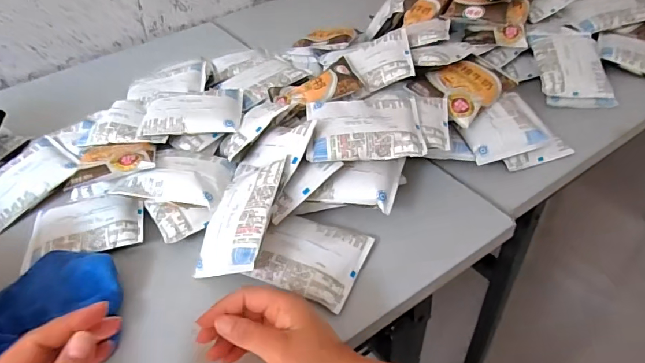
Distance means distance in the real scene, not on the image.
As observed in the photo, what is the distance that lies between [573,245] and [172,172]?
6.056 ft

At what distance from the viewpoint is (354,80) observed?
0.58 metres

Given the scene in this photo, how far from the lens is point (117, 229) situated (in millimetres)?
511

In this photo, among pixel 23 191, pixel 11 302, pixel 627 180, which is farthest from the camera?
pixel 627 180

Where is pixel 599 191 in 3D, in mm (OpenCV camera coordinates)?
(1050, 36, 1687)

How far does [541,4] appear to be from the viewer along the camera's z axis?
30.55 inches

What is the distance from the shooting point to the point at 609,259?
1.73 meters

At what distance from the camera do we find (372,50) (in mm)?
626

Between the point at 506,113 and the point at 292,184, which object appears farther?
the point at 506,113

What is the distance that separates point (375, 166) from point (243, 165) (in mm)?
164

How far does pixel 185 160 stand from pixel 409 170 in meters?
0.28

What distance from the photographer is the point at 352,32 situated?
793mm

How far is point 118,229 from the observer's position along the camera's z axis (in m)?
0.51

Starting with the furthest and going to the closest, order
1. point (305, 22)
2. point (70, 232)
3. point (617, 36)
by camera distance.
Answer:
point (305, 22), point (617, 36), point (70, 232)

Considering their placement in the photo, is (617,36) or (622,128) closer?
(622,128)

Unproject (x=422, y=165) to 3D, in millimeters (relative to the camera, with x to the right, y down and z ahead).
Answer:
(130, -21, 578)

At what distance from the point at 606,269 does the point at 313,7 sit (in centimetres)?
152.3

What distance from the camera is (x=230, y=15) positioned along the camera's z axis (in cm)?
105.5

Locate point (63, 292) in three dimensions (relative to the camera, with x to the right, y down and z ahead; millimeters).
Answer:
(-263, 113, 452)

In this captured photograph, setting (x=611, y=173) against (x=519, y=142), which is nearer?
(x=519, y=142)

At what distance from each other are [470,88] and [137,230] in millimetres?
454

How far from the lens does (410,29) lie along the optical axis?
62.8 centimetres

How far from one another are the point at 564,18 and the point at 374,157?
0.57m
